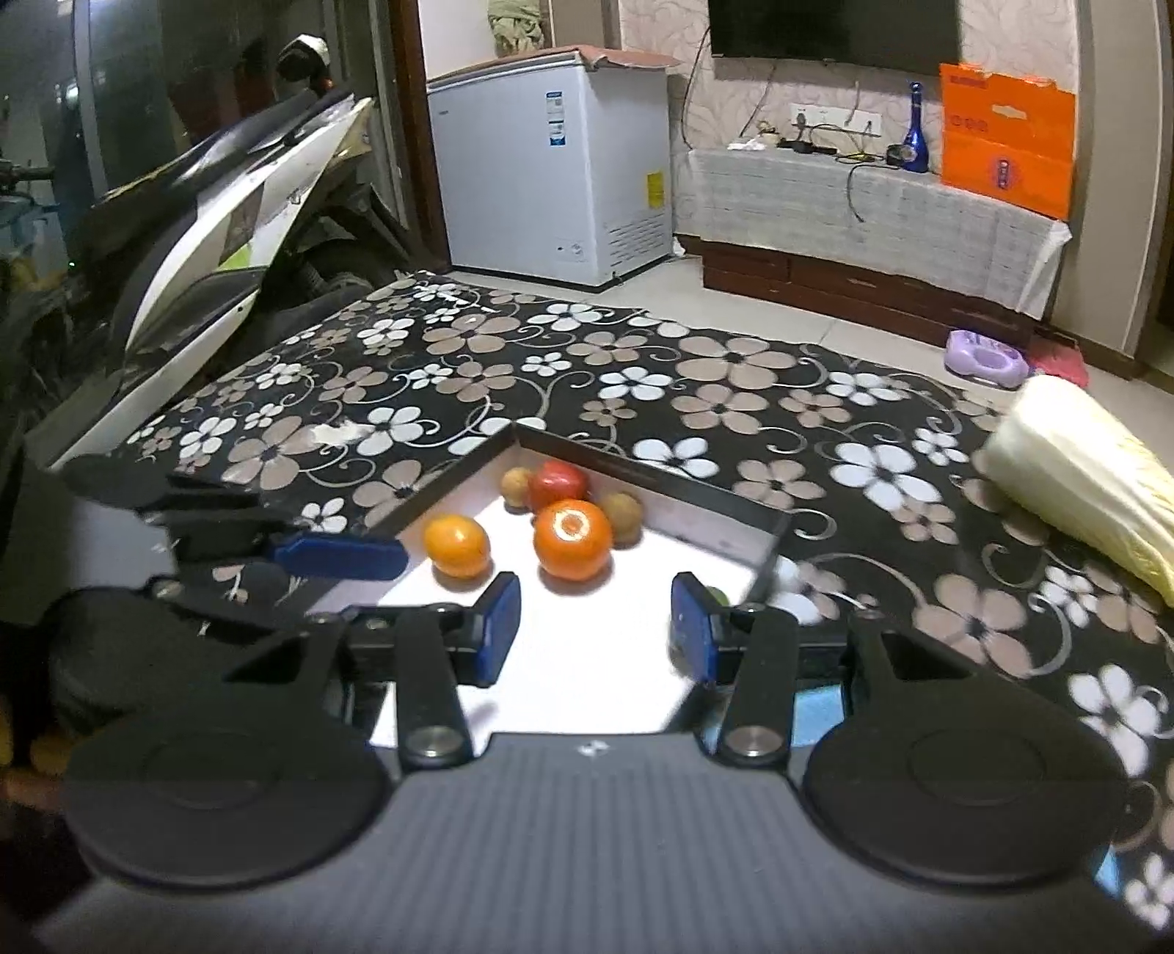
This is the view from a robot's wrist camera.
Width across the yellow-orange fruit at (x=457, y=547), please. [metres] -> 0.033m
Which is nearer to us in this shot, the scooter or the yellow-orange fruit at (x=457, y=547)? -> The yellow-orange fruit
